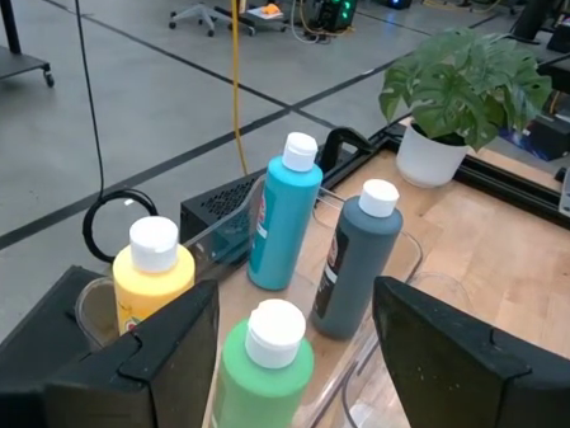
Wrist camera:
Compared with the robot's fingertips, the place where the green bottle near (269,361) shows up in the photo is lower.
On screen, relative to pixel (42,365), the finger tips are higher.
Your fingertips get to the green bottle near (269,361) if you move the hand 0.1 in to the left, 3.0 in down and 2.6 in forward.
